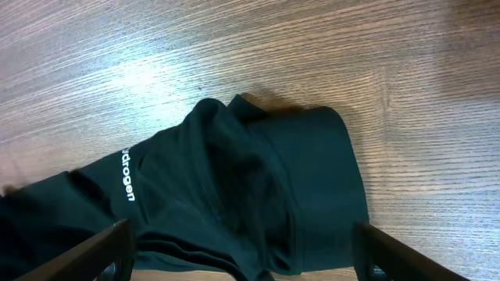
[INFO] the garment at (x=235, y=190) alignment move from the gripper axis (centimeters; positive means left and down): (1.0, 5.4)
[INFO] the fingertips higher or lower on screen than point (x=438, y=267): higher
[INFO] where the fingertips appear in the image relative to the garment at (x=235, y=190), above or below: below
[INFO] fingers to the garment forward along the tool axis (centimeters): 10.2
